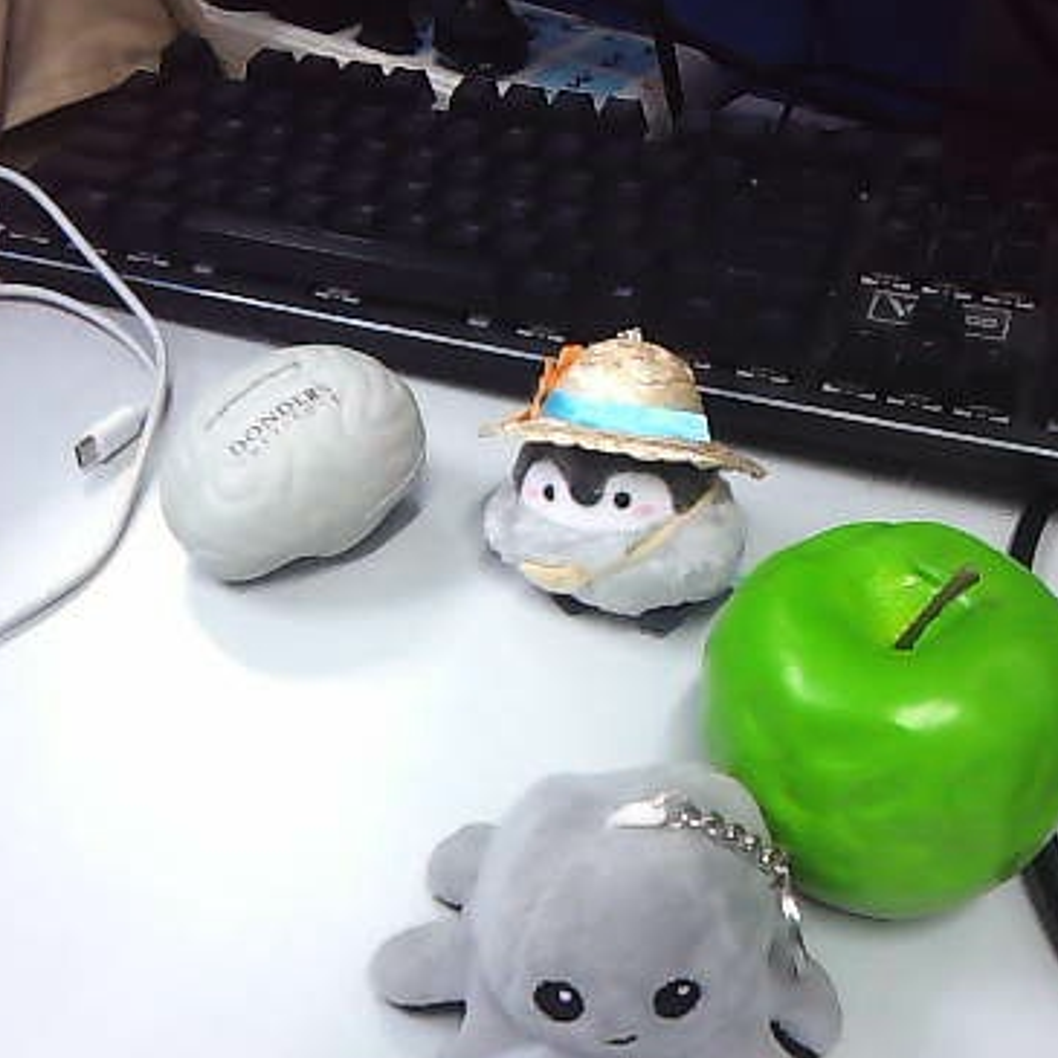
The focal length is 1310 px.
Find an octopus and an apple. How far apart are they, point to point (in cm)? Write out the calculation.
Octopus: at (618, 952), depth ~ 22.6 cm
Apple: at (902, 691), depth ~ 24.6 cm
Difference in the image plane ~ 6.9 cm
Depth difference = 24.6 - 22.6 = 2.0 cm
Total distance = sqrt(difference in the image plane**2 + depth difference**2) = sqrt(6.9**2 + 2.0**2) = 7.2 cm
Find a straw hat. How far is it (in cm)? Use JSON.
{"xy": [613, 398], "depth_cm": 32.4}
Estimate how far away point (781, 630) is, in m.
0.26
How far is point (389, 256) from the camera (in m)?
0.42
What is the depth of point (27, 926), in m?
0.28
